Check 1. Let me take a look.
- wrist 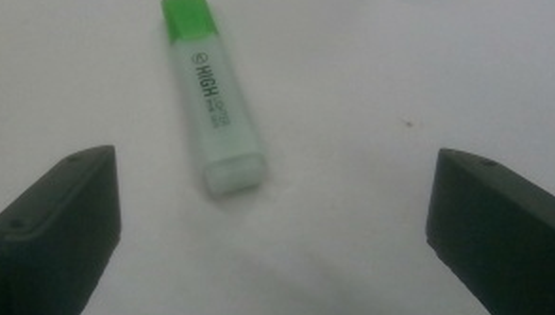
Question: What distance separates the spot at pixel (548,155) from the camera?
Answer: 173 mm

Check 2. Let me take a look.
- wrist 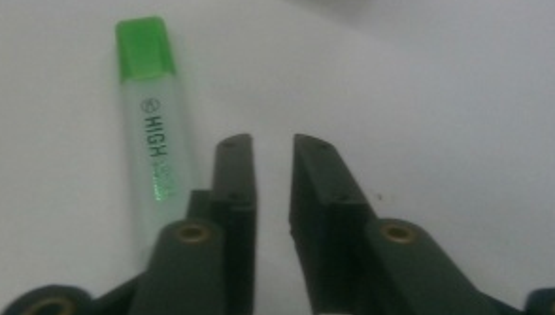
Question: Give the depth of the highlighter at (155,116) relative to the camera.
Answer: 158 mm

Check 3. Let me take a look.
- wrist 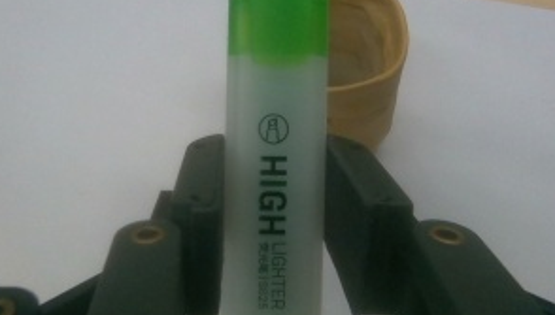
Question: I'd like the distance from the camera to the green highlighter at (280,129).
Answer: 84 mm

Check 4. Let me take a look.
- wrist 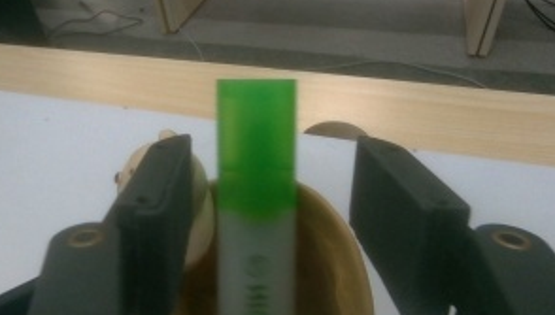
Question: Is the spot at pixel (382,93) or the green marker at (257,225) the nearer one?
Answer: The green marker at (257,225)

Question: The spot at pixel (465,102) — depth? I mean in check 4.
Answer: 320 mm

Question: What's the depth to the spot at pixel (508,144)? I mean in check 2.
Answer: 183 mm

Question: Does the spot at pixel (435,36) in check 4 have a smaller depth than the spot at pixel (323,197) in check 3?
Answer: No

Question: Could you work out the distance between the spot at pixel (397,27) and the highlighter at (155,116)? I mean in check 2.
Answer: 136 mm

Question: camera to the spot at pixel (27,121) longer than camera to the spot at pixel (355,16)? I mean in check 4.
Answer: No

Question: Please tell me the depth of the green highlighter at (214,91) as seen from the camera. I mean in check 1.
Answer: 171 mm

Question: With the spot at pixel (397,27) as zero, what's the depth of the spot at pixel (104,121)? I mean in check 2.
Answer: -49 mm

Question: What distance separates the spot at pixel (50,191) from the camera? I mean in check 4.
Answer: 244 mm

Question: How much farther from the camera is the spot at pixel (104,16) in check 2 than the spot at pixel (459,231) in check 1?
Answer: 112 mm

